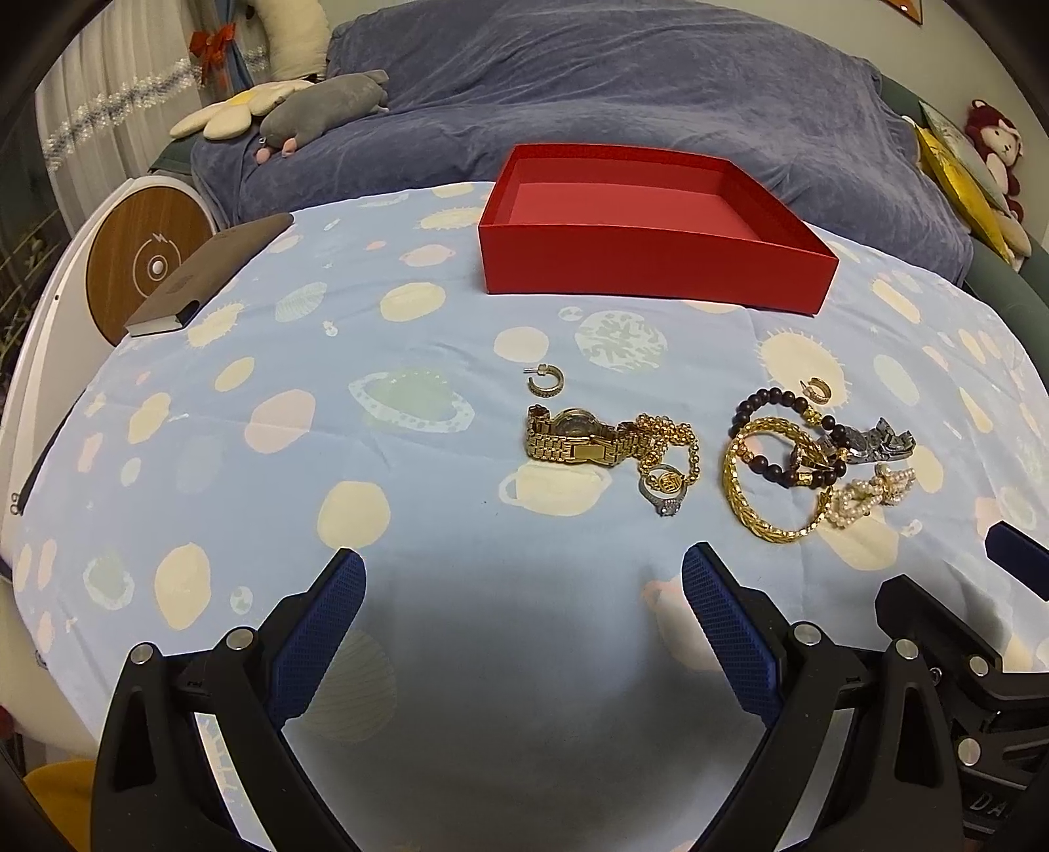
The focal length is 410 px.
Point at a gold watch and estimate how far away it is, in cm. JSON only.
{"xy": [573, 436], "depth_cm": 16.7}
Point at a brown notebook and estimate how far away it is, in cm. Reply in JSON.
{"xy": [235, 246], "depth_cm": 34.2}
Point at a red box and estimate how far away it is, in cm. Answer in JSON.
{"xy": [705, 244], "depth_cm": 20.4}
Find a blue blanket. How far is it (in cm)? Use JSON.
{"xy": [467, 116], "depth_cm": 73.6}
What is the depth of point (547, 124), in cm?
66.1
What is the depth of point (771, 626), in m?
0.07
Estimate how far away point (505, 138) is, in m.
0.68
